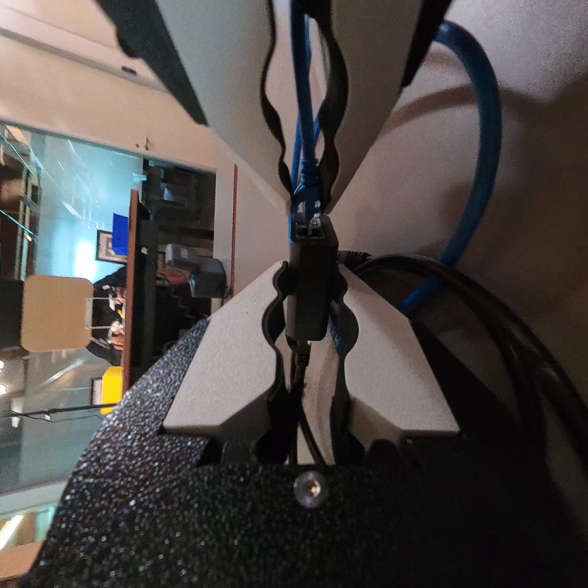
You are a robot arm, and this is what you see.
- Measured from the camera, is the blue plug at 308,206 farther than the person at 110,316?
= No
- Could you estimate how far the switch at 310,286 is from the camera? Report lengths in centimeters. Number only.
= 12.3
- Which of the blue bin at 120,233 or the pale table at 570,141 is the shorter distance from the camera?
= pale table
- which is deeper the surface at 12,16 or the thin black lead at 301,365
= surface at 12,16
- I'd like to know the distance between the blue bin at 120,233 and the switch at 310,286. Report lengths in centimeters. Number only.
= 192.6
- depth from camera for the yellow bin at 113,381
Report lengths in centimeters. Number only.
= 165.5
